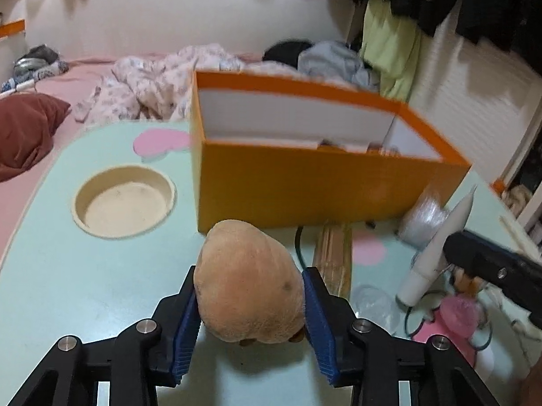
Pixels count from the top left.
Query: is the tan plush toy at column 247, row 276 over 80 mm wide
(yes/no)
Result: No.
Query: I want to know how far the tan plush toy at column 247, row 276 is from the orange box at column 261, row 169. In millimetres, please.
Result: I'd say 71 mm.
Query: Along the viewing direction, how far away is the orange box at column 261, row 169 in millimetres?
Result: About 149 mm from the camera.
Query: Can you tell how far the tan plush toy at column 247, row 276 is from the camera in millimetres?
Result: Looks like 96 mm.
